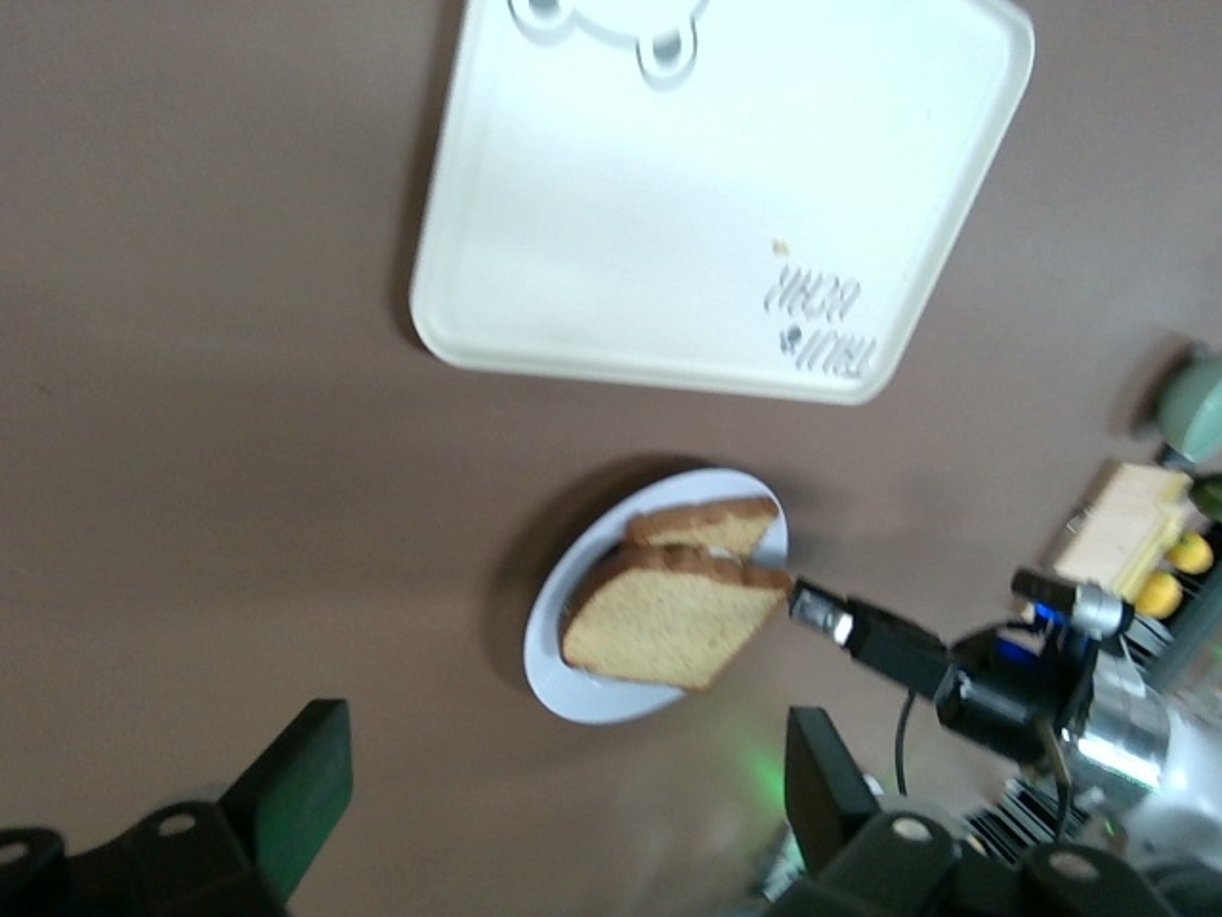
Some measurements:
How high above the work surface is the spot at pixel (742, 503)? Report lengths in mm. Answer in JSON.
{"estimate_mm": 40}

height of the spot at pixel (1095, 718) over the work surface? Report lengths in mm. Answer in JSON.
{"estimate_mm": 248}

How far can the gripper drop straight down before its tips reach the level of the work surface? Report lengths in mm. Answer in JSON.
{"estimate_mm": 256}

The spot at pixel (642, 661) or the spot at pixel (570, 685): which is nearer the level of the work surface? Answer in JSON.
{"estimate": "spot at pixel (570, 685)"}

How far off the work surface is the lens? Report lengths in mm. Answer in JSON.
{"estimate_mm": 349}

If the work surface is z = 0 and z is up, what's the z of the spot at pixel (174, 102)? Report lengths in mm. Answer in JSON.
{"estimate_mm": 0}

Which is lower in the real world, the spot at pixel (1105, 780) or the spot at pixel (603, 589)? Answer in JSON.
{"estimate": "spot at pixel (603, 589)"}

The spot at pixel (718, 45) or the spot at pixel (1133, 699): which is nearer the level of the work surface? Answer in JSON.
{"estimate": "spot at pixel (718, 45)"}

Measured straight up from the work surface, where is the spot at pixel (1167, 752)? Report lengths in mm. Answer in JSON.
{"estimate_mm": 281}

